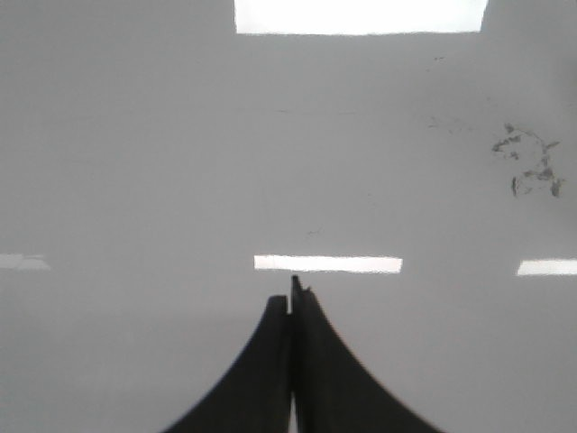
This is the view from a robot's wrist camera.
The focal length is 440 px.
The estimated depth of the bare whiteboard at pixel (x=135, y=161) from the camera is 13.8 in.
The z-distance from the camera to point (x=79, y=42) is 14.6 in.
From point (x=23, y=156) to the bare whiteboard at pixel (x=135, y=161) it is 3.5 in.
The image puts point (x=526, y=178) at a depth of 13.6 in.
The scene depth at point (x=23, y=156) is 13.9 in.
